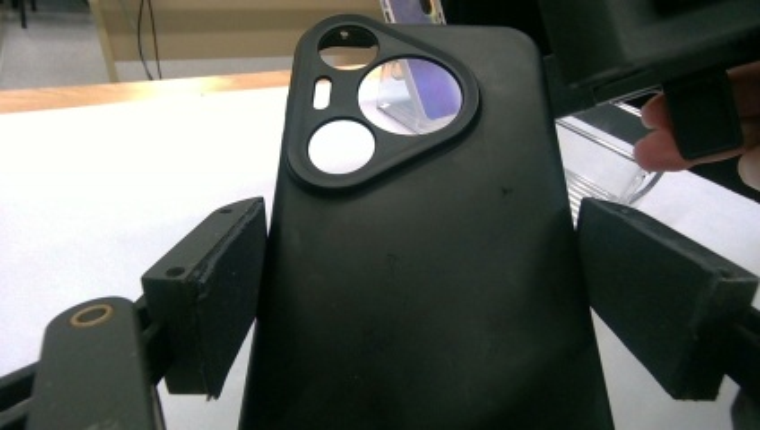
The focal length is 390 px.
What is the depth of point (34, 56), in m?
1.562
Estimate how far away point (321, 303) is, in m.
0.079
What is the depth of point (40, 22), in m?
1.779
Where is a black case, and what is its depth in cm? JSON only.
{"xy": [425, 332], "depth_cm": 7.6}
